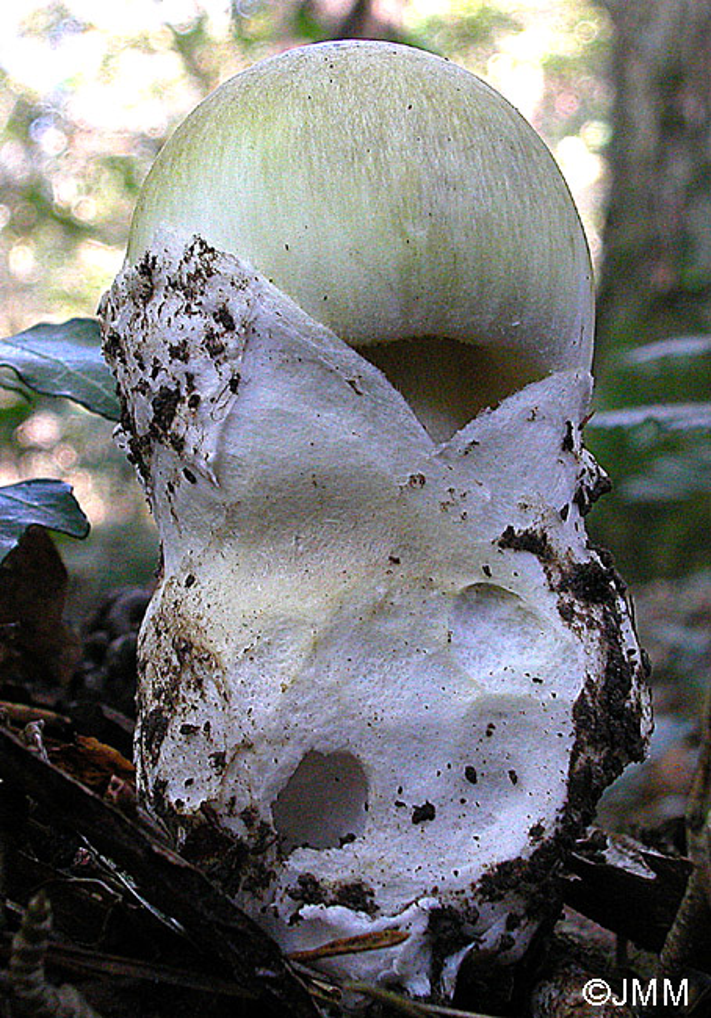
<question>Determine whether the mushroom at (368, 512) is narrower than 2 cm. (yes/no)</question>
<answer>no</answer>
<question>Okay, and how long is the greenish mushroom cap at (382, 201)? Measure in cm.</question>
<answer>about 3.6 cm</answer>
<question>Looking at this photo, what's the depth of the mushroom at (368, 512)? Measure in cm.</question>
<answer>about 11.4 cm</answer>
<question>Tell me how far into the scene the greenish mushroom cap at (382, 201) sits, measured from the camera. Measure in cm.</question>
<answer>about 10.8 cm</answer>
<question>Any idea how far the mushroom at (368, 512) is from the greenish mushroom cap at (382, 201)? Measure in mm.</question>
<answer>about 26 mm</answer>
